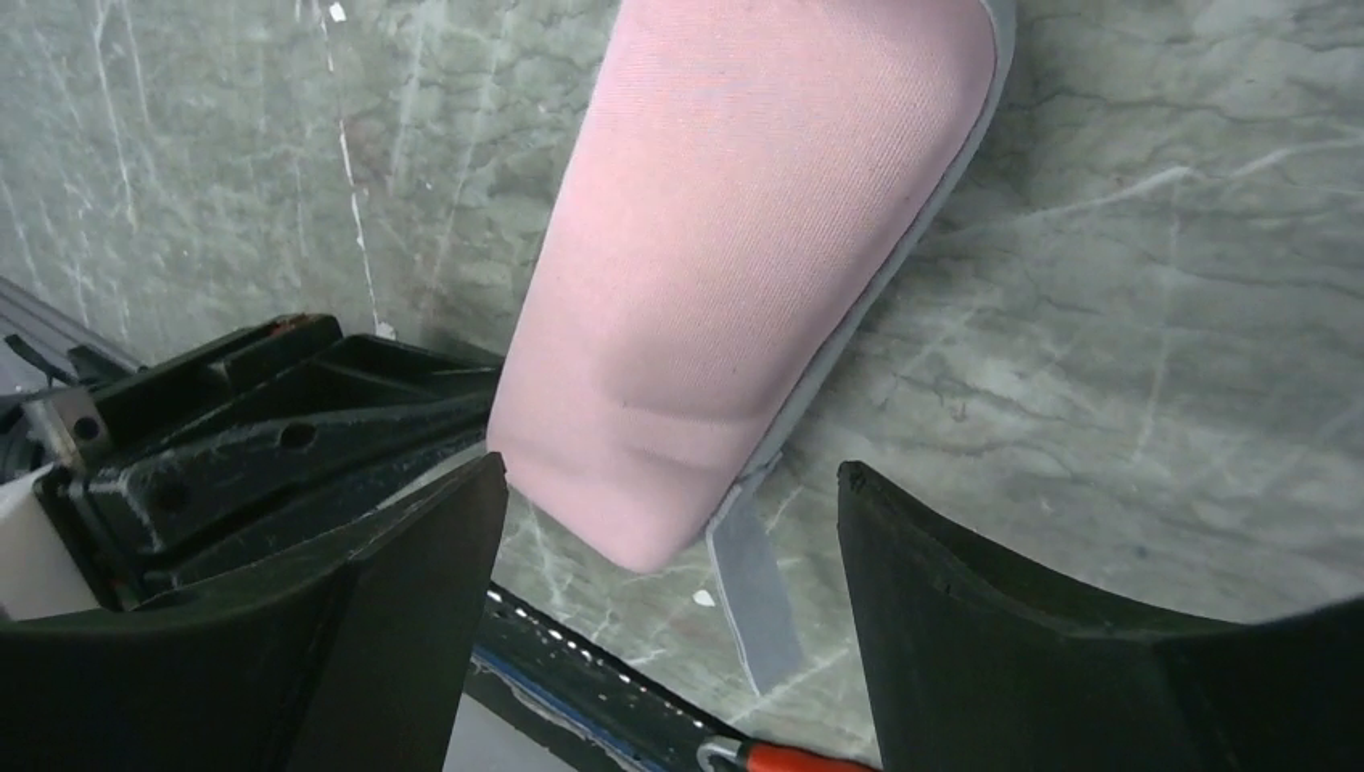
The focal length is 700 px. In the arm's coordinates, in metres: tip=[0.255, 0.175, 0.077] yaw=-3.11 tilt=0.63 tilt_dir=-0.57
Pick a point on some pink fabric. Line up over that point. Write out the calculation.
Pink fabric: at (740, 274)
Spot straight below the gripper: (708, 431)
Gap right in the picture ≈ 0.008 m
Gap up in the picture ≈ 0.041 m
Picture right, in the arm's axes = (cos(yaw), sin(yaw)) = (cos(-3.11), sin(-3.11)) = (-1.000, -0.032)
Picture up, in the arm's axes = (-sin(yaw), cos(yaw)) = (0.032, -1.000)
Move = gap right × picture right + gap up × picture up = 0.008 × (-1.000, -0.032) + 0.041 × (0.032, -1.000) = (-0.007, -0.041) m
New position = tip + move = (0.255, 0.175) + (-0.007, -0.041) = (0.248, 0.134) m
Distance to move = √((-0.007)² + (-0.041)²) = 0.042 m
Already lined up (within 0.02 m)? 0.042 ≥ 0.02, so no
